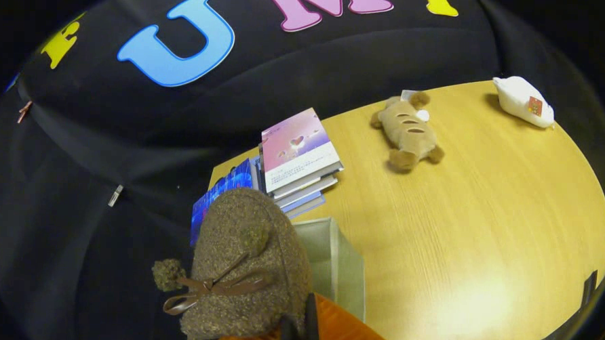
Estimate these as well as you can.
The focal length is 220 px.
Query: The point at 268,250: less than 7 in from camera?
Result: yes
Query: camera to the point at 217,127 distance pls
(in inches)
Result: The camera is 28.5 in from the point at 217,127.
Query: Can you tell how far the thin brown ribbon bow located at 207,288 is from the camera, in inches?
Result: 4.0 in, roughly.
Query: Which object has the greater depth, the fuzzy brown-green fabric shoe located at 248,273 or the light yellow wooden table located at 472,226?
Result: The light yellow wooden table is further away.
